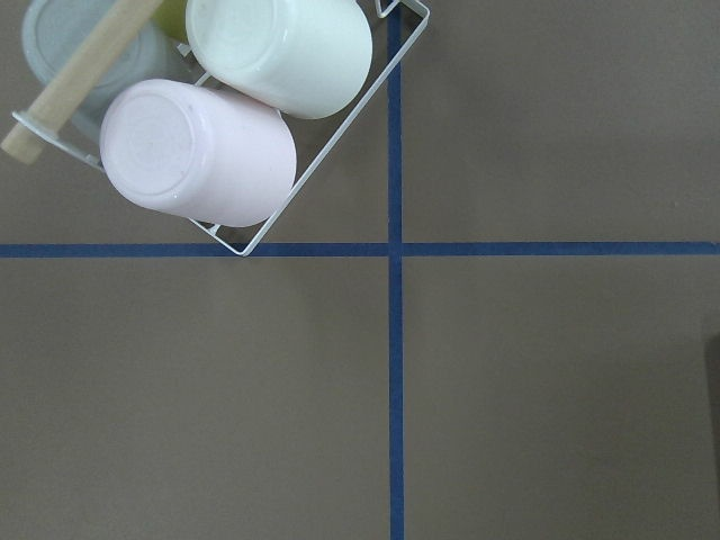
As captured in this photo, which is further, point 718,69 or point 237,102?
point 718,69

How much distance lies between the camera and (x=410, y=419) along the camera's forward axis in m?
0.381

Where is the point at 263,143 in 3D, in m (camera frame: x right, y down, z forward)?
(-0.049, -0.066, 0.267)

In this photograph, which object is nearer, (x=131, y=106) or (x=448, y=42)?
(x=131, y=106)

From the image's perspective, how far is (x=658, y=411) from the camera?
379mm

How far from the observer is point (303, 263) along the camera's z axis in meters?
0.388

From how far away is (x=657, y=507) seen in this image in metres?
0.375

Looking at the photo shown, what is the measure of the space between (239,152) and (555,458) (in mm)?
305

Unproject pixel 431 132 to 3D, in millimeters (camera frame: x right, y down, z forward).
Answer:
(53, -106, 392)

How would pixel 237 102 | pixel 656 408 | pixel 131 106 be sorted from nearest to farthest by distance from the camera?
pixel 131 106 → pixel 237 102 → pixel 656 408

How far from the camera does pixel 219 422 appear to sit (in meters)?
0.383

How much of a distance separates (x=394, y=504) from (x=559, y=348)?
165 millimetres

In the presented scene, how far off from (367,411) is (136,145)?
0.791 ft

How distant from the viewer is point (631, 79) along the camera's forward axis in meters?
0.391

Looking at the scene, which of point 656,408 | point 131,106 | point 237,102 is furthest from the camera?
point 656,408

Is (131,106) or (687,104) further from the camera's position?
(687,104)

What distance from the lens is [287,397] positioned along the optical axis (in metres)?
0.384

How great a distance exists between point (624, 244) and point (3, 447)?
0.483 m

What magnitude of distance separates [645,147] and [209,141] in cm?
32.2

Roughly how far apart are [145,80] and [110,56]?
16 millimetres

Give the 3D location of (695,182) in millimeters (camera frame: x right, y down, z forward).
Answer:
(249, -67, 387)

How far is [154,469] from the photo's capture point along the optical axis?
382 millimetres

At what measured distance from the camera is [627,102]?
0.390 meters
